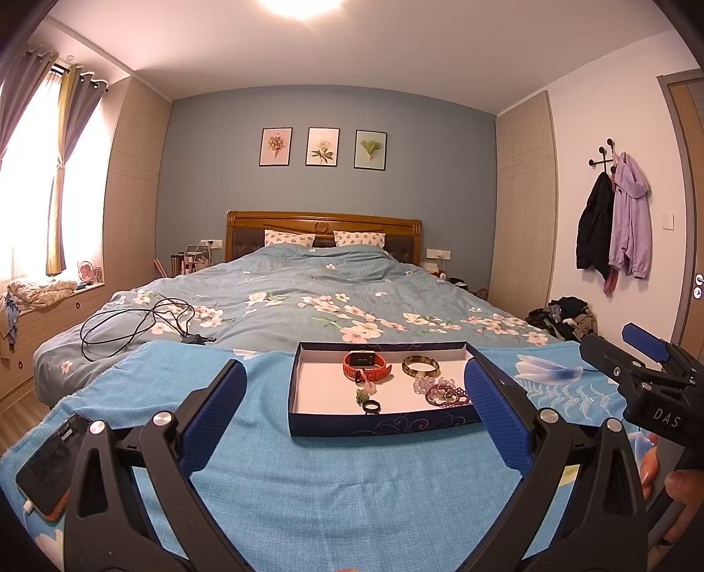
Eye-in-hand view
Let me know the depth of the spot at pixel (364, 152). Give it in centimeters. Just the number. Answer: 233.7
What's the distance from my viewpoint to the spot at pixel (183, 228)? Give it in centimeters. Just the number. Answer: 231.4
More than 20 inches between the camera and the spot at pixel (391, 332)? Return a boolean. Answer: True
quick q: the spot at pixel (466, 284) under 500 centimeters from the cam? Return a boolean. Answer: True
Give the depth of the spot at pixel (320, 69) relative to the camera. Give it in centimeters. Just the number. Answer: 188.2
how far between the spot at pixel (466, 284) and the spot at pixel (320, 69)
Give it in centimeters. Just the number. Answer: 251.3
